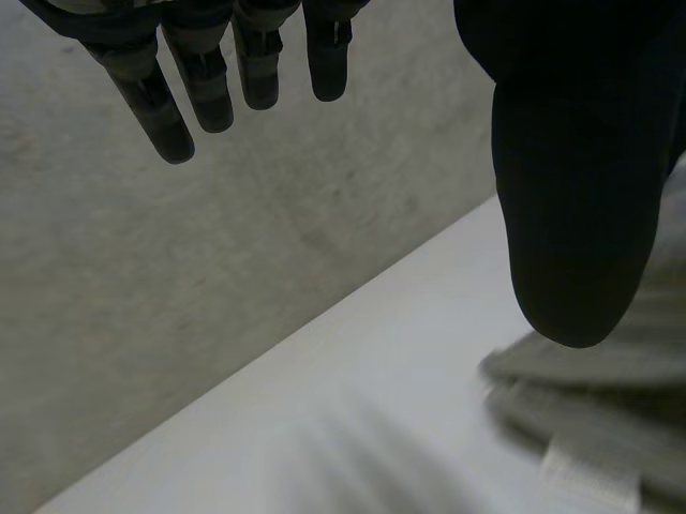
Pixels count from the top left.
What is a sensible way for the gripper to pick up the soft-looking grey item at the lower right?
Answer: Pinch an edge gently and lift slowly
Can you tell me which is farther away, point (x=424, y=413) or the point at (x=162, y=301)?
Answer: The point at (x=162, y=301)
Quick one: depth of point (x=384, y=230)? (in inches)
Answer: 28.3 inches
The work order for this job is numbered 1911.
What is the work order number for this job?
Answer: The work order number is 1911.
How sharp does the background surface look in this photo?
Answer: Blurry and out of focus
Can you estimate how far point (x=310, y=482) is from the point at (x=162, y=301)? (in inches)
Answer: 14.9 inches
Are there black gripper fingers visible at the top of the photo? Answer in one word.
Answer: Yes
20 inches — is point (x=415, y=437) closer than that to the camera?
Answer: Yes
